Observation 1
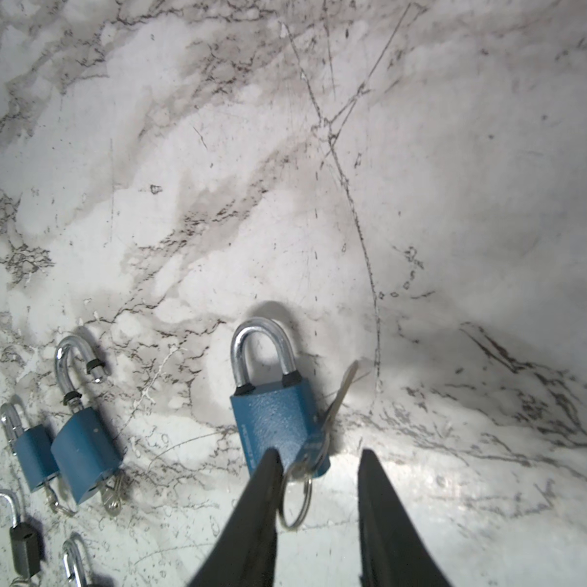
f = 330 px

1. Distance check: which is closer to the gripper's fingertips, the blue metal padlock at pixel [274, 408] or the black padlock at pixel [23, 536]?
The blue metal padlock.
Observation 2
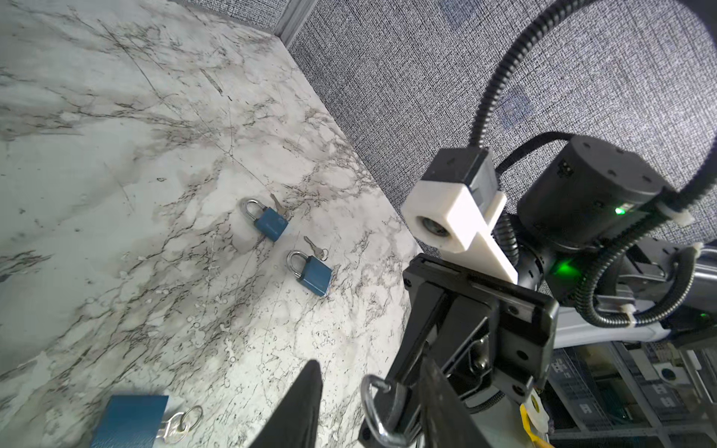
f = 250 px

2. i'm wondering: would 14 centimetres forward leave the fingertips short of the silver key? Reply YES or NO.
YES.
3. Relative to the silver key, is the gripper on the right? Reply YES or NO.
YES.
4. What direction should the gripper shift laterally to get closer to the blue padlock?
Left.
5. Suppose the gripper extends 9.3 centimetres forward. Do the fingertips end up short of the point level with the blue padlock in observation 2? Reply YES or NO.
YES.
